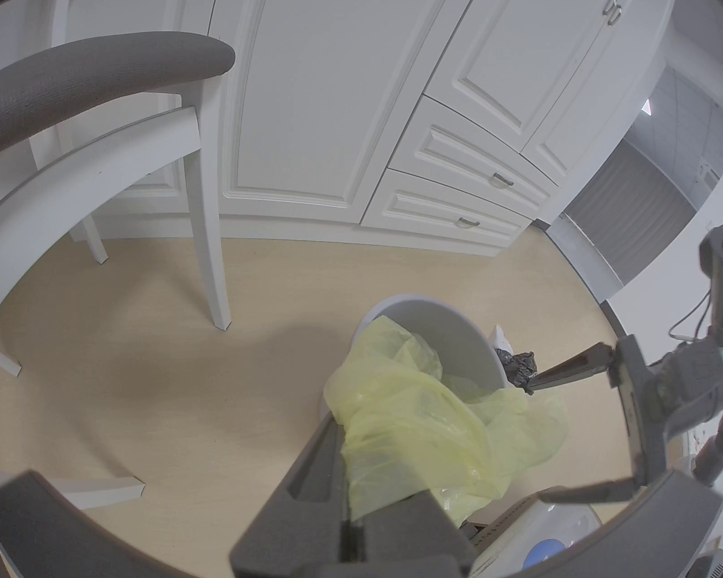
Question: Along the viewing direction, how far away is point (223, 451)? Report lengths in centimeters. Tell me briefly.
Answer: Approximately 28.6 cm.

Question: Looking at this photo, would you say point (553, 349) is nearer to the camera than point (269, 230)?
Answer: no

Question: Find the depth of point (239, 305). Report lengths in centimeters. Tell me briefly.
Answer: About 45.4 cm.

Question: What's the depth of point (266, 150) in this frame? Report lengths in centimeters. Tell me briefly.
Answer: 39.7 cm.

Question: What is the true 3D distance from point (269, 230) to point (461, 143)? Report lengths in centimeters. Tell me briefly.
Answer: Best guess: 53.4 cm.

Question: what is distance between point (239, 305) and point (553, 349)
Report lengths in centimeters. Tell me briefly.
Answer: About 116.4 cm apart.

